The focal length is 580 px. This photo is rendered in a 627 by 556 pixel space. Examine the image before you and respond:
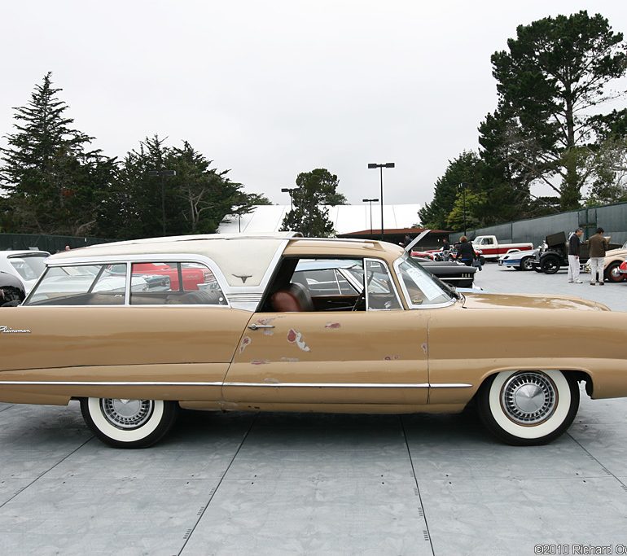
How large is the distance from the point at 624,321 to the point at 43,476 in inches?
163

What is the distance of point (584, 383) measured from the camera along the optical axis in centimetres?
591

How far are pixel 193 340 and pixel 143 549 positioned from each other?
154cm

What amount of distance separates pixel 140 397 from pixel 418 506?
2097 millimetres

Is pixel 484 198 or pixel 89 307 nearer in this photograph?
pixel 89 307

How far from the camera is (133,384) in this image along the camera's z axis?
4.19 metres

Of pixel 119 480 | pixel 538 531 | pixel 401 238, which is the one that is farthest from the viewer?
pixel 401 238

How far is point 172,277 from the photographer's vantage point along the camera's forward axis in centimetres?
450

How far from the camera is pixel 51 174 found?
63.2m

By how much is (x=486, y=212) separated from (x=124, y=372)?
60501 millimetres

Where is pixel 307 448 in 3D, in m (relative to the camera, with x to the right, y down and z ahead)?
(-0.04, 1.25, 4.28)

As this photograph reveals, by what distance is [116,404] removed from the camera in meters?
4.36

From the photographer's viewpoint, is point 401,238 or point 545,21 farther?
point 401,238

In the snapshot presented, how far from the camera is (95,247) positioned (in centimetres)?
469

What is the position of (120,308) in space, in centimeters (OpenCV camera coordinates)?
(-142, 23, 431)

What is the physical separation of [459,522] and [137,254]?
9.40ft

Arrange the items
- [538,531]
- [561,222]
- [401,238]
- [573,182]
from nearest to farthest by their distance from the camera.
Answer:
[538,531] → [561,222] → [573,182] → [401,238]

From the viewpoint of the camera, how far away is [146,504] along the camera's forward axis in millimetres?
3422

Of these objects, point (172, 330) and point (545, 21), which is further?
point (545, 21)

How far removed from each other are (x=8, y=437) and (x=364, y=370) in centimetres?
301

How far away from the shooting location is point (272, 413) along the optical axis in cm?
518

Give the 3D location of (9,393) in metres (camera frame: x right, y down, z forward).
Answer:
(-2.26, 0.86, 4.34)

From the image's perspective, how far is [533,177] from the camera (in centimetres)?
5612
